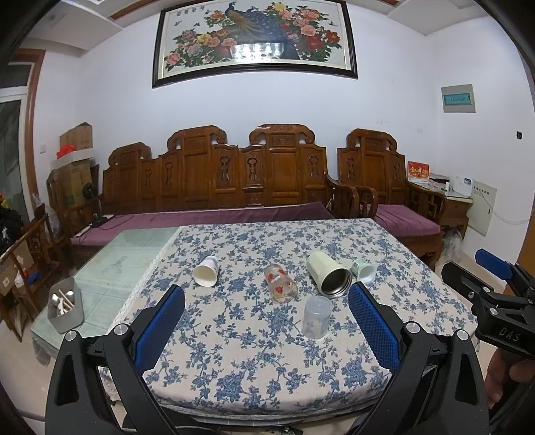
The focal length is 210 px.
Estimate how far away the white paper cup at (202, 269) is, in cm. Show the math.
Physical size ≈ 6.8 cm
Edge pixels: (194, 268), (218, 273)
Size in pixels = √((218 − 194)² + (273 − 268)²) = 25 px
Depth = focal length × physical size ÷ size in pixels = 210 × 6.8 ÷ 25 = 57.1 cm
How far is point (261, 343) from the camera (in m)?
0.375
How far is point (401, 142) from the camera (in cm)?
151.1
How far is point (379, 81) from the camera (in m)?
1.326
